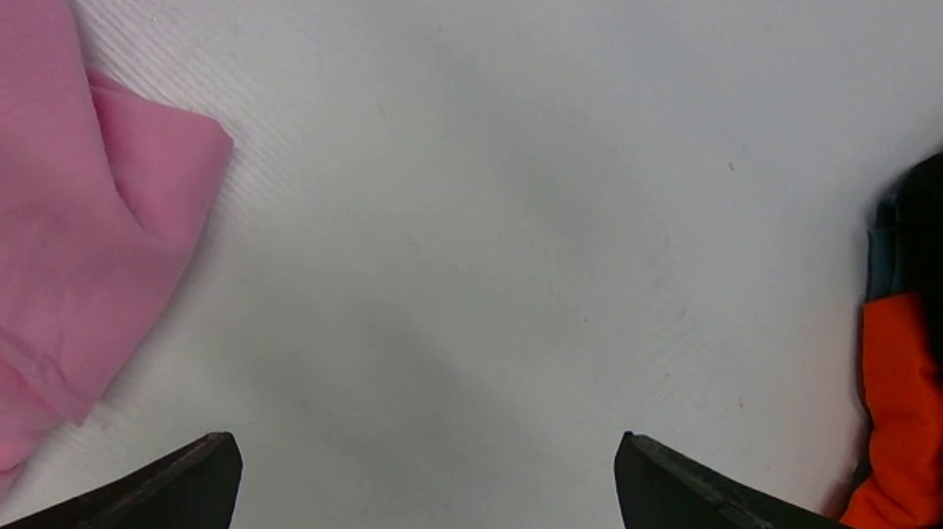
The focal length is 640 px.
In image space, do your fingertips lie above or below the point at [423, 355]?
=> below
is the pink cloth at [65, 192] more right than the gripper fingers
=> no
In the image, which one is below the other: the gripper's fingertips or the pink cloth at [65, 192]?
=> the gripper's fingertips
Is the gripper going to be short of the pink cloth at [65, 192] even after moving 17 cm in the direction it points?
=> no
